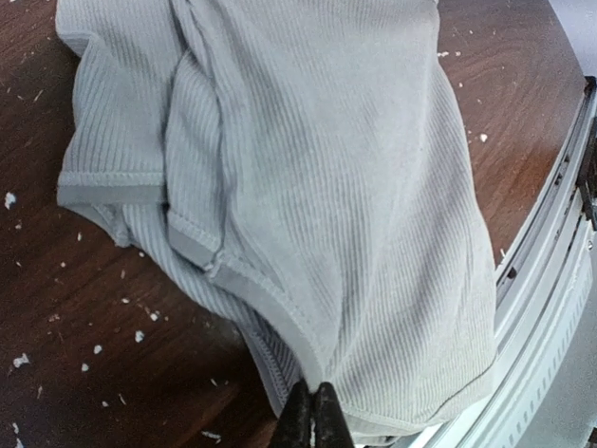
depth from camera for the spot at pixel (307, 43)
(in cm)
11.4

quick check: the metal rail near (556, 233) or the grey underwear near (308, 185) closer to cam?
grey underwear

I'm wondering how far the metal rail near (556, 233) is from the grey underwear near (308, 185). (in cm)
23.3

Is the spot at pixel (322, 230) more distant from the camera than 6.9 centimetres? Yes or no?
Yes.

